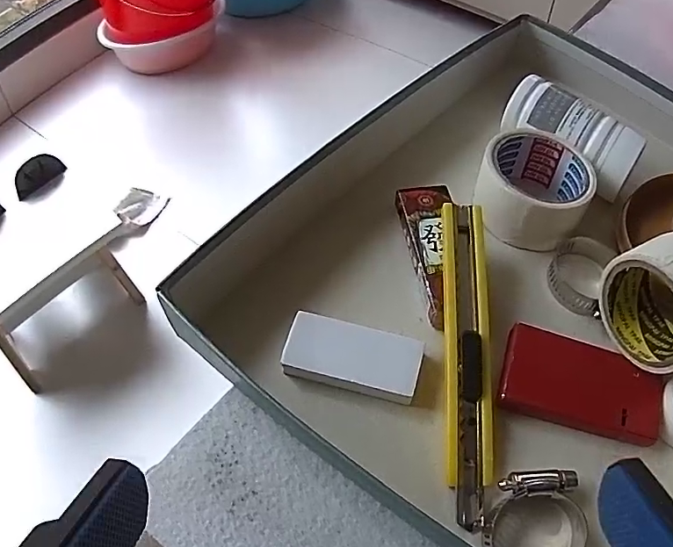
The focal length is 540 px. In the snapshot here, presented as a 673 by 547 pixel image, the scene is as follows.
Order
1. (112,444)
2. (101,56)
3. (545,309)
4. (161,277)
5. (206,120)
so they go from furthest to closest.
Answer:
1. (101,56)
2. (206,120)
3. (161,277)
4. (112,444)
5. (545,309)

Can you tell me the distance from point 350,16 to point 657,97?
126.9cm

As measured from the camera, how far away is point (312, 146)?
1.069 metres

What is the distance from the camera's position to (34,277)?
64.8 cm

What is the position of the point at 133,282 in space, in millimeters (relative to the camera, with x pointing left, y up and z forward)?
(346, -11, 875)

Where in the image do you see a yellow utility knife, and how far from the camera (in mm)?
[468,344], 189 mm

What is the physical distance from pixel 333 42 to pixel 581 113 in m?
1.190

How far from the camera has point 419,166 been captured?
0.263 metres

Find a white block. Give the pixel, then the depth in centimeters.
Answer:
(352, 356), 19.3 centimeters

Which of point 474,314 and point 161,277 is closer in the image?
point 474,314

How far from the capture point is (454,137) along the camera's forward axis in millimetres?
276

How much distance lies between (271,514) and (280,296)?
0.087 meters

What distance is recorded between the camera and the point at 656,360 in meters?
0.176

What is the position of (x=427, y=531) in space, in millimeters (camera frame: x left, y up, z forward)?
(-26, -76, 144)

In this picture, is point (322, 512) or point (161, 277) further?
point (161, 277)

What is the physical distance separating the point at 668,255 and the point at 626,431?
68 millimetres

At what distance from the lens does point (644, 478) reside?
0.288 feet

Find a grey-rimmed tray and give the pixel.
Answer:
[333,149]

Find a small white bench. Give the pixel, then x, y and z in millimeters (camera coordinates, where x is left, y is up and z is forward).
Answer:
(61, 283), at (386, -8, 689)

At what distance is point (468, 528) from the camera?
0.163m

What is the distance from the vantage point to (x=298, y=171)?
21.5 cm

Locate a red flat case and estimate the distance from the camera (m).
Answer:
[578, 383], 0.185 m
